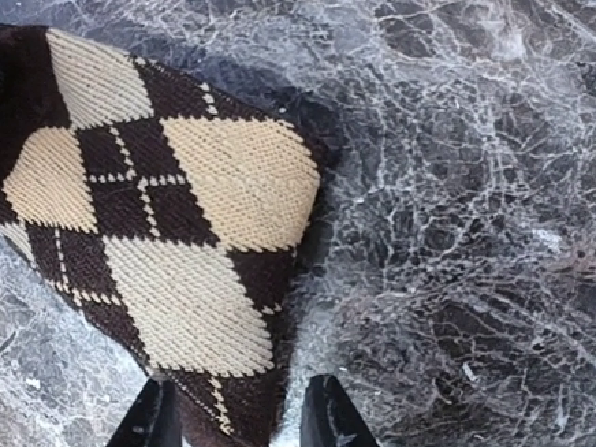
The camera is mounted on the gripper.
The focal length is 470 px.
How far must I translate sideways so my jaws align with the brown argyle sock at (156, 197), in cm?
2.3cm left
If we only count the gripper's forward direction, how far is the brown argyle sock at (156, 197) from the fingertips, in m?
0.056m
